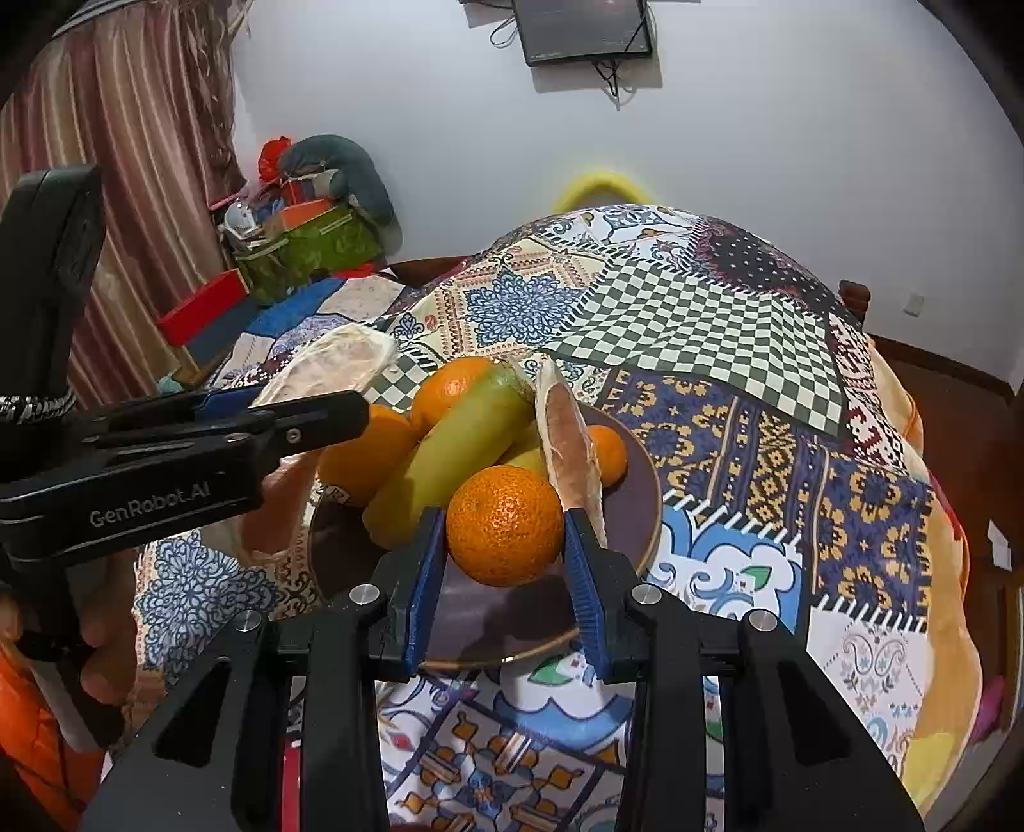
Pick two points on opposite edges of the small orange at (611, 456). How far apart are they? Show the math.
Physical size ≈ 3.2 cm
Edges: (604, 425), (618, 483)
Apparent size = √((618 − 604)² + (483 − 425)²) = 60 px
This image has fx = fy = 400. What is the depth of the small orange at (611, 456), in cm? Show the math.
Distance from the camera = focal length × physical size ÷ apparent size = 400 × 3.2 ÷ 60 = 21.3 cm
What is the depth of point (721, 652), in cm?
6.1
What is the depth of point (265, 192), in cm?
134.2
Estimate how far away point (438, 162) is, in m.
1.256
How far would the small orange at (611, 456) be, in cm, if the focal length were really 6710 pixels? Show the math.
Distance from the camera = focal length × physical size ÷ apparent size = 6710 × 3.2 ÷ 60 = 357.9 cm
